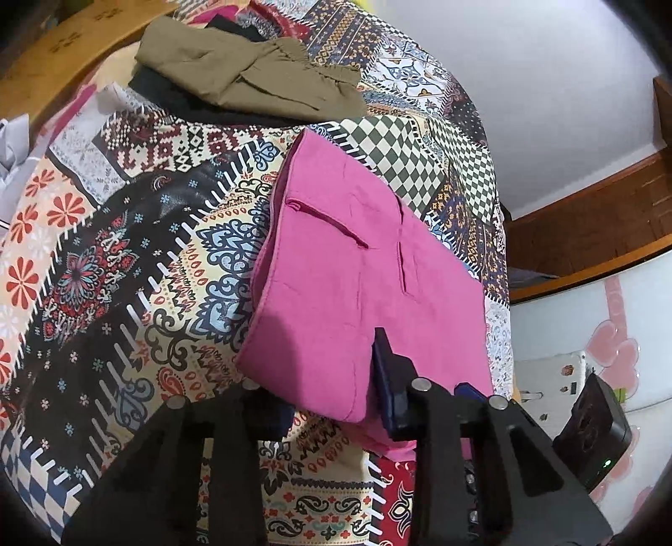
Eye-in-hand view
Q: I'd like to know the distance between point (371, 169) and point (178, 404). Measure in m. No need to be exact.
A: I'd say 0.26 m.
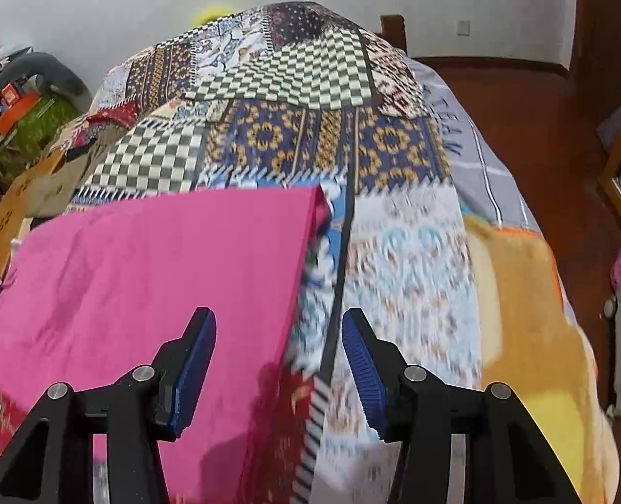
Q: I'd like to know the distance between point (36, 295) and point (401, 420). Measure in m. No need to be exact.
A: I'd say 0.29 m.
